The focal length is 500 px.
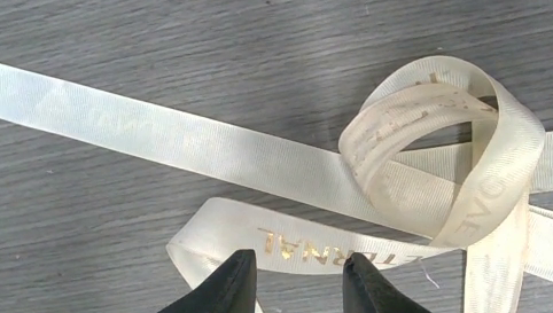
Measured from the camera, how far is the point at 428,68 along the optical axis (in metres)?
0.176

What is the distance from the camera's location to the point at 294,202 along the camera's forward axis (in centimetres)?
20.6

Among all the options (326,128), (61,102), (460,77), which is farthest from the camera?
(61,102)

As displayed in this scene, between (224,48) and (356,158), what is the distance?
72mm

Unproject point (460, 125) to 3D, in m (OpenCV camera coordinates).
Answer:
(0.072, -0.012, 0.190)

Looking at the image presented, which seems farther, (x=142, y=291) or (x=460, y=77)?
(x=142, y=291)

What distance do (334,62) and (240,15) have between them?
0.042 meters

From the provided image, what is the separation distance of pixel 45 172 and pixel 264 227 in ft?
0.337

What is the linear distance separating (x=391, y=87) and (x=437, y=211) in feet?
0.180

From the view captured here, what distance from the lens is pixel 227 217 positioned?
0.678ft

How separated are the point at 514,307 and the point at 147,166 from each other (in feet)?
0.538

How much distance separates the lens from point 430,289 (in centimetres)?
19.8

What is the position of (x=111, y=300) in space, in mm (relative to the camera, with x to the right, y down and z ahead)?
(-76, 67, 228)

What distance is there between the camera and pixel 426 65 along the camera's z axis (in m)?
0.176

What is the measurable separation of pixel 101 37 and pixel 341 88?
4.00 inches

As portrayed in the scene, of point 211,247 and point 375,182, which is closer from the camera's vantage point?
point 375,182

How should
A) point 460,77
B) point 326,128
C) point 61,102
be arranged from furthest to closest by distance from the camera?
point 61,102 > point 326,128 > point 460,77

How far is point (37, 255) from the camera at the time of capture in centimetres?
23.3

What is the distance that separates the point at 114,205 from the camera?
222 mm

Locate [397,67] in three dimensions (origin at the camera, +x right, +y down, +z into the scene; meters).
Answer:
(0.047, -0.034, 0.192)

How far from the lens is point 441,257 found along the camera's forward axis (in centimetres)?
19.6

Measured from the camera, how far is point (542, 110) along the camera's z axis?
0.183m

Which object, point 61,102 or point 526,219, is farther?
point 61,102
